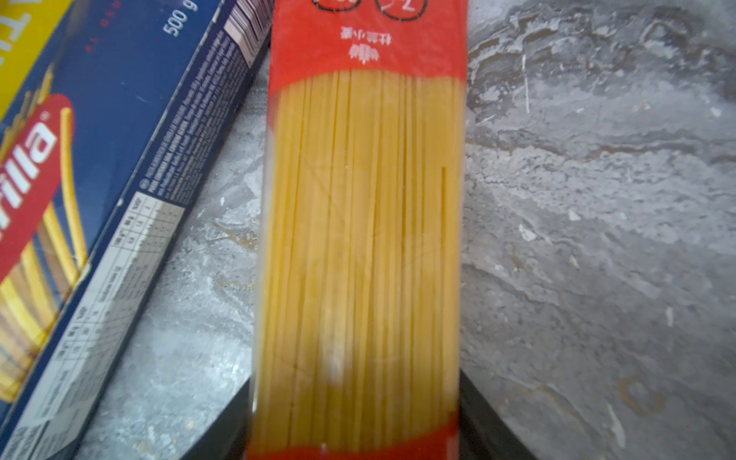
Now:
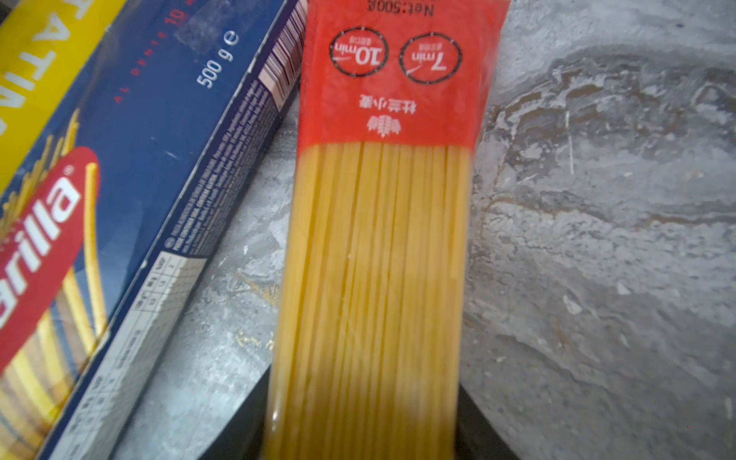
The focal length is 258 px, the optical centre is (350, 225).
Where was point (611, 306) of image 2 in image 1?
[563, 231]
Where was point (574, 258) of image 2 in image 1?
[529, 190]
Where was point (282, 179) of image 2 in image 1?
[255, 134]
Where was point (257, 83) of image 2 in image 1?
[222, 34]
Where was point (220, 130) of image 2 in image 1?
[189, 77]
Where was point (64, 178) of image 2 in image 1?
[41, 123]
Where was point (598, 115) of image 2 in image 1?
[552, 57]
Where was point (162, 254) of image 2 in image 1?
[138, 195]
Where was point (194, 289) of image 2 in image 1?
[174, 238]
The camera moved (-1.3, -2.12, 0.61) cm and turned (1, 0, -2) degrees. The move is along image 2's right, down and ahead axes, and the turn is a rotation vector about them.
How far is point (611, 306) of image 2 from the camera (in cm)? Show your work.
Match in image 1: (563, 231)
Lens distortion: small
Corrected for the turn = (563, 231) rotated by (-1, 0, 2) degrees = (563, 243)
Shift in y = 243 − 306 = -63 px
Pixels from centre = 243 − 225 = 18 px
Depth = (focal length × move down − pixels from centre × move ahead) / shift = (258 × (-2.12) − 18 × 0.61) / (-63) = (-546.96 − 10.98) / (-63) = -557.94 / (-63) = 8.9 cm
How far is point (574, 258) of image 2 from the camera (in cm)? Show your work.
Match in image 1: (529, 190)
Lens distortion: small
Corrected for the turn = (529, 190) rotated by (-1, 0, 2) degrees = (530, 201)
Shift in y = 201 − 258 = -57 px
Pixels from centre = 201 − 225 = -24 px
Depth = (focal length × move down − pixels from centre × move ahead) / shift = (258 × (-2.12) − (-24) × 0.61) / (-57) = (-546.96 − (-14.64)) / (-57) = -532.32 / (-57) = 9.3 cm
